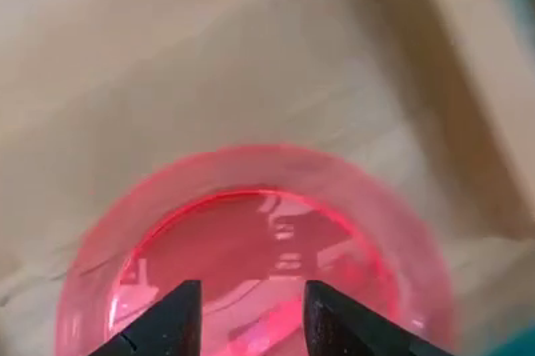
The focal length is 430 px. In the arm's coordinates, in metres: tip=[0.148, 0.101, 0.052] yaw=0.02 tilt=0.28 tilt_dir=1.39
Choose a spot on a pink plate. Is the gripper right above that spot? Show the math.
Pink plate: pixel (248, 242)
Where the gripper would land: (234, 258)
Error right in the picture ≈ 0.006 m
Error up in the picture ≈ 0.007 m
Picture right, in the arm's axes = (cos(yaw), sin(yaw)) = (cos(0.02), sin(0.02)) = (1.000, 0.020)
Picture up, in the arm's axes = (-sin(yaw), cos(yaw)) = (-0.020, 1.000)
Move = error right × picture right + error up × picture up = 0.006 × (1.000, 0.020) + 0.007 × (-0.020, 1.000) = (0.006, 0.007) m
Target = tip + move = (0.148, 0.101) + (0.006, 0.007) = (0.154, 0.108) m
Length of the move = √(0.006² + 0.007²) = 0.009 m
Lined up (within 0.02 m)? 0.009 < 0.02, so yes
